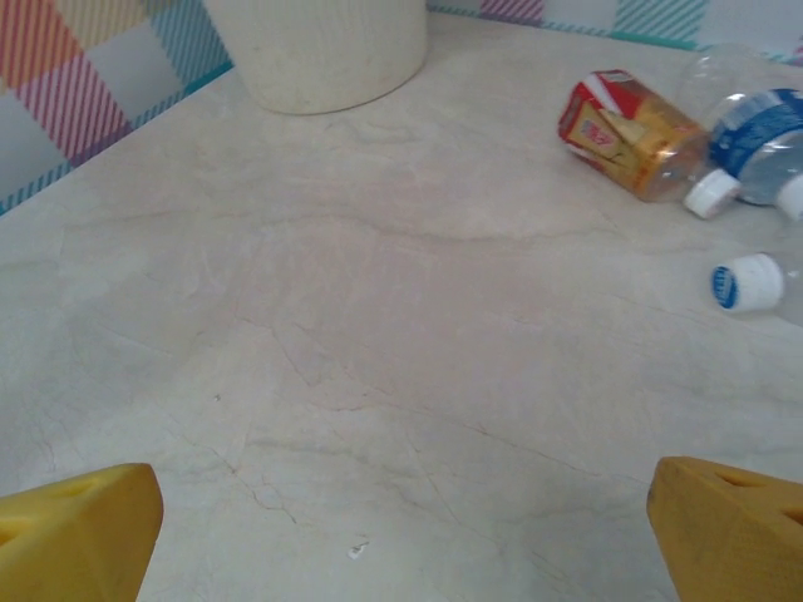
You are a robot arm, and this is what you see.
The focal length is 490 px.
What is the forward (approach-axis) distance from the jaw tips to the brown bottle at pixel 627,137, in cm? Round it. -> Approx. 29 cm.
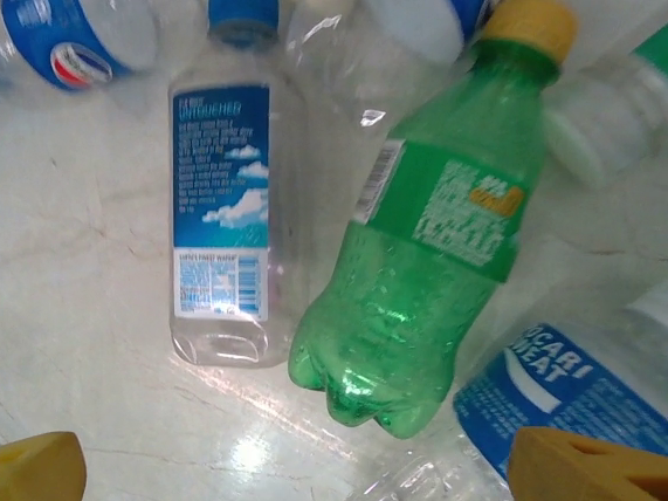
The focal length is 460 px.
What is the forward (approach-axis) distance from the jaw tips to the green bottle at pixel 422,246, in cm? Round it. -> Approx. 7 cm.
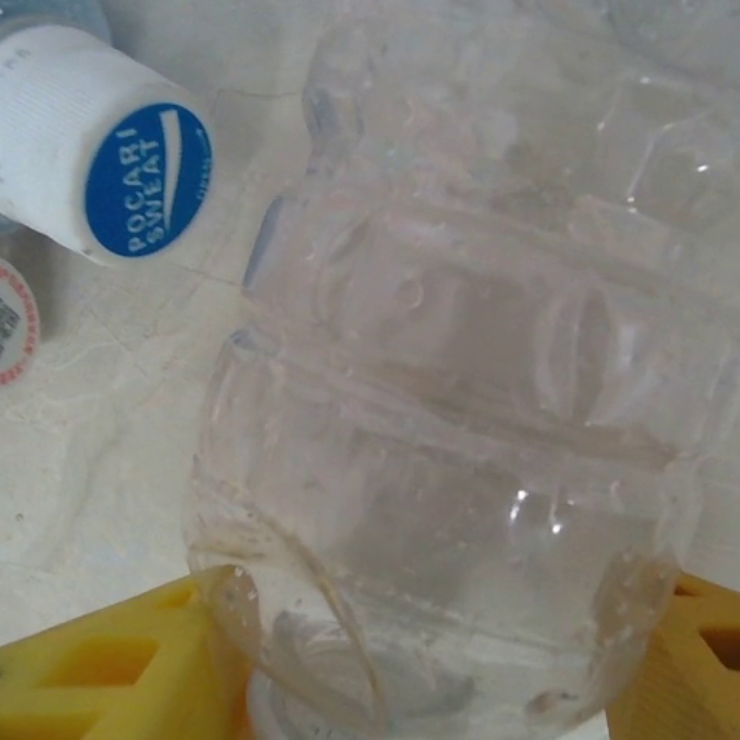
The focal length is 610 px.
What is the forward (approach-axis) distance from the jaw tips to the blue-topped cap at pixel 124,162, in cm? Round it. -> Approx. 2 cm.
